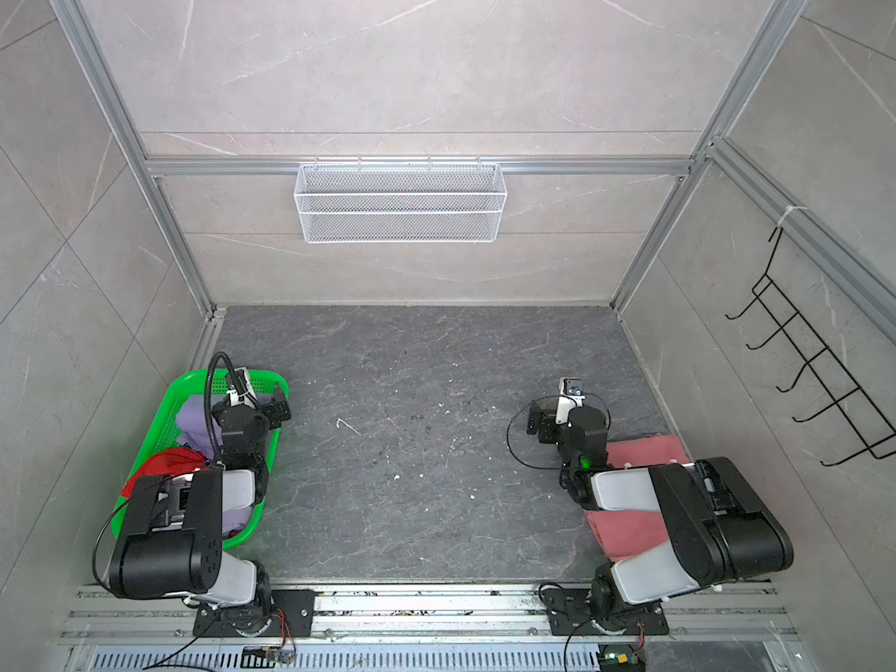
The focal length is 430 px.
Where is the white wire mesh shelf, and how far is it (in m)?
(429, 207), 0.899 m
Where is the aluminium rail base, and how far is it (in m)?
(107, 632), 0.742 m
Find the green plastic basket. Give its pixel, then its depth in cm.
(162, 428), 90.1 cm
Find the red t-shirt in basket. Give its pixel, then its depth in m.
(166, 463), 0.821 m
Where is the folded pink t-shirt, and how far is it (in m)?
(619, 533), 0.803 m
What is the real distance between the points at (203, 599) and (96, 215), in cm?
69.5
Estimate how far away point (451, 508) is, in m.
0.874
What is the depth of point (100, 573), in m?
0.835
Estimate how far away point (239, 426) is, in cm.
70.1
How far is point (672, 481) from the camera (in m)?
0.495
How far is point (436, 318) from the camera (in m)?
1.200
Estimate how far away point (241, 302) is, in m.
1.260
